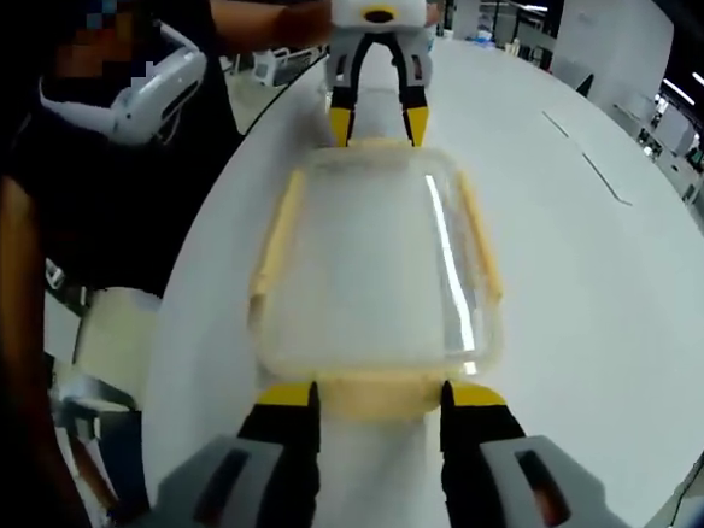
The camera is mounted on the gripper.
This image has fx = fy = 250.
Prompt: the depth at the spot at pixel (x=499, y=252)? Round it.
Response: about 18 cm

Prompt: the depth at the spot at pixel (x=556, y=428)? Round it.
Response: about 10 cm

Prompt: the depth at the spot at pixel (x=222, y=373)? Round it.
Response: about 15 cm

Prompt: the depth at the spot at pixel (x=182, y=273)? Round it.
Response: about 20 cm

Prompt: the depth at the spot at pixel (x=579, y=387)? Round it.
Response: about 11 cm

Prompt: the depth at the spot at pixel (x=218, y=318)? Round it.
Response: about 17 cm

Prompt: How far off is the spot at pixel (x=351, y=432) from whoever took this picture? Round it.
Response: about 12 cm

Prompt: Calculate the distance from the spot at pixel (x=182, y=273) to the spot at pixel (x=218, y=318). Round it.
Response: about 7 cm

